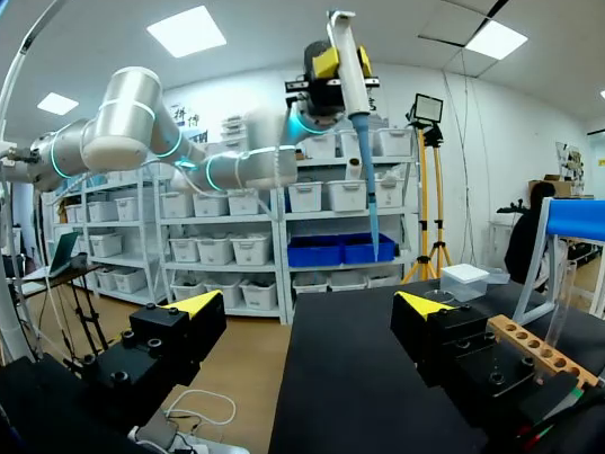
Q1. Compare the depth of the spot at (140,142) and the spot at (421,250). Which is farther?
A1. spot at (421,250)

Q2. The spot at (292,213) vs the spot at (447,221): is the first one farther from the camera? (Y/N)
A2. N

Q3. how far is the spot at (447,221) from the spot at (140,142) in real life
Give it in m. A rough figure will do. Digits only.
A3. 2.7

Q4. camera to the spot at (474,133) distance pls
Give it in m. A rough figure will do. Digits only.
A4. 2.2

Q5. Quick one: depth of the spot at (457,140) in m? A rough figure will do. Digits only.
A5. 2.2

